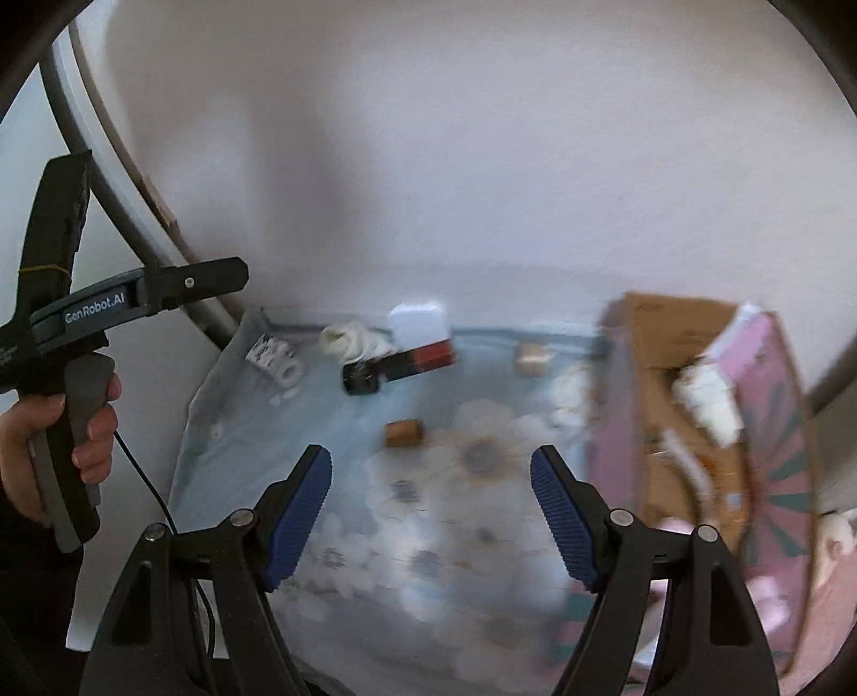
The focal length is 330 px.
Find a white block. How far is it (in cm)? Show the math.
Position in the image: (419, 324)
Edge pixels: (390, 330), (448, 318)
Span in the image = √((448 - 390)² + (330 - 318)²) = 59 px
True span ≈ 6.4 cm
Depth = focal length · true span / span in the image = 330 · 6.4 / 59 = 35.8 cm
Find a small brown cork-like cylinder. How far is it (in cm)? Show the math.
Position in the image: (405, 432)
Edge pixels: (384, 433), (425, 433)
Span in the image = 425 - 384 = 41 px
True span ≈ 3.7 cm
Depth = focal length · true span / span in the image = 330 · 3.7 / 41 = 29.8 cm
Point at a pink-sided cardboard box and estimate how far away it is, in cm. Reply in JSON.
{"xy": [694, 434], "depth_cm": 22.5}
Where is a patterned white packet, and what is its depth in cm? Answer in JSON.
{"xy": [268, 351], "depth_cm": 39.6}
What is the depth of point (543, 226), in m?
0.222
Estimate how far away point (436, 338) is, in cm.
34.4
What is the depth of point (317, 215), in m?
0.274
